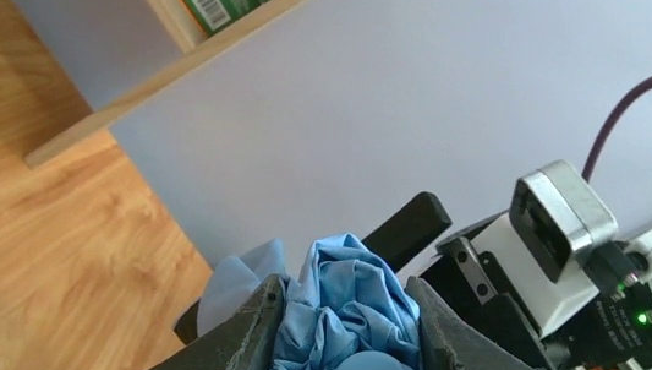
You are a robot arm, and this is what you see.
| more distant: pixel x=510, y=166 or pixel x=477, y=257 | Pixel x=510, y=166. |
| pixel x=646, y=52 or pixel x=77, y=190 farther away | Pixel x=646, y=52. |
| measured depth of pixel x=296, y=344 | 106 mm. |
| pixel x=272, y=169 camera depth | 815 mm. |
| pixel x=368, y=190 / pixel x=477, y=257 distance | 560 mm. |
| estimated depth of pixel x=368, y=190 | 825 mm. |
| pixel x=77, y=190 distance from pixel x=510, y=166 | 601 mm. |
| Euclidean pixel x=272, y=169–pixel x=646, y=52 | 574 mm. |
